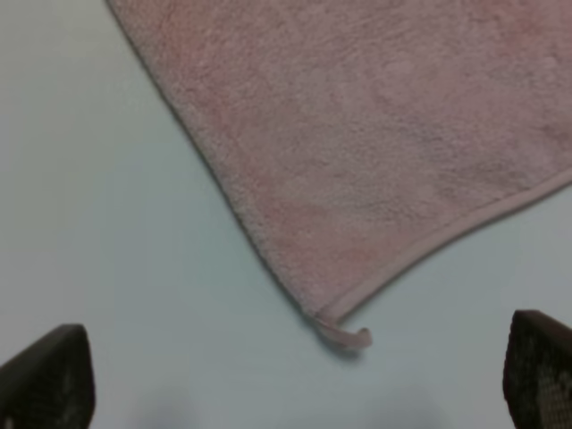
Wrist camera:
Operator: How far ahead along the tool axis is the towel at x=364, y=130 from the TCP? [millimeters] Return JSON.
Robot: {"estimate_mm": 104}
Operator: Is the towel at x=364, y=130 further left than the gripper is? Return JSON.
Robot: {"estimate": false}
